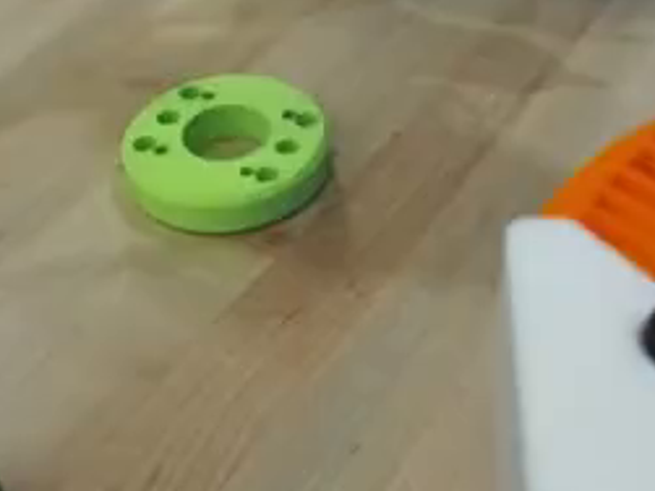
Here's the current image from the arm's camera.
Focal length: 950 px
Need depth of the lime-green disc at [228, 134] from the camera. 43 centimeters
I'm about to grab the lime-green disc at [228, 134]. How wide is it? 9 centimeters
